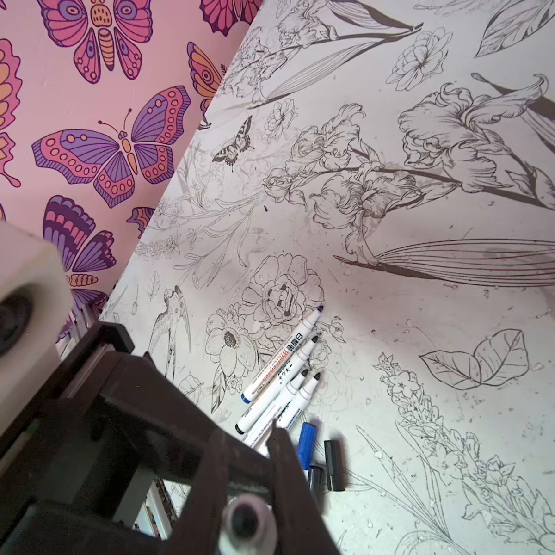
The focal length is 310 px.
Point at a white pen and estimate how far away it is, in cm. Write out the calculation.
Position in the image: (253, 390)
Opposite edges: (244, 401), (323, 307)
Size in the image = sqrt((323 - 244)^2 + (401 - 307)^2) = 123 px
True size: about 12.4 cm
Depth = focal length * true size / size in the image = 310 * 12.4 / 123 = 31.3 cm
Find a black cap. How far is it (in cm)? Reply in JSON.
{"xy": [330, 446], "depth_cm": 26.4}
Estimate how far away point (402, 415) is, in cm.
24.4
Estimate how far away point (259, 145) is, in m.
0.452
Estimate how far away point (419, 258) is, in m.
0.269
